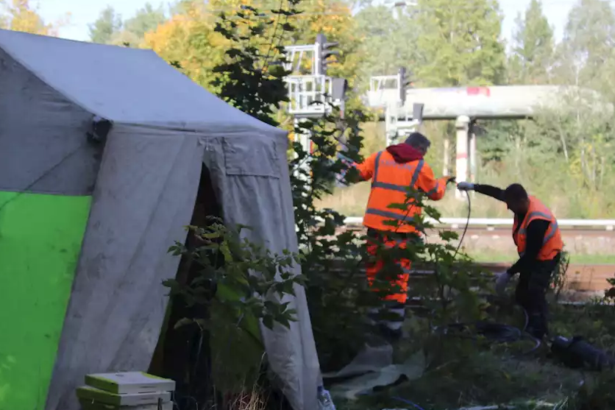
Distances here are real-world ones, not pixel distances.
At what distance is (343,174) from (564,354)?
247cm

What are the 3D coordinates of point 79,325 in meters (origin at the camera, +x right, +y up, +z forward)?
(-1.23, -0.65, 5.55)

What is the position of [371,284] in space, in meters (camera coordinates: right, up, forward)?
(0.52, -0.65, 8.61)

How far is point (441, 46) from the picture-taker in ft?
234

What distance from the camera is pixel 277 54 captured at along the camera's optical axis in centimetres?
944

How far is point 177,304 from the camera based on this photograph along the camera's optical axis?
669cm

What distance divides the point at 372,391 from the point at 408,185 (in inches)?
94.6

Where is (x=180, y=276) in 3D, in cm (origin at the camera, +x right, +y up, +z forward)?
(-80, -45, 655)

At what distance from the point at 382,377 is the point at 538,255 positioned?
2412 mm

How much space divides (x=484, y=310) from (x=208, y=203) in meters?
3.26

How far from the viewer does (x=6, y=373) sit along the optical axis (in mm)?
5452

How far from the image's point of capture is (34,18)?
39.1 metres

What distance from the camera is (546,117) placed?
132 feet

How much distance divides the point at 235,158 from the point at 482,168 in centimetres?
3638

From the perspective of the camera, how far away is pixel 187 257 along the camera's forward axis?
6565mm

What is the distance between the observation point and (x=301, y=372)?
21.8ft

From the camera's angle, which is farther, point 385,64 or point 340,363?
point 385,64

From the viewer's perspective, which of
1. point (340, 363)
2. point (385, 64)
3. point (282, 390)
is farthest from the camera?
point (385, 64)

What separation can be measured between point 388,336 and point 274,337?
3.06 m

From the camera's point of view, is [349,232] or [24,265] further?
[349,232]

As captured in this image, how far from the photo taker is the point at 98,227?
5.73 metres

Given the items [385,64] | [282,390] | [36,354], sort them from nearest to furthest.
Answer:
[36,354], [282,390], [385,64]
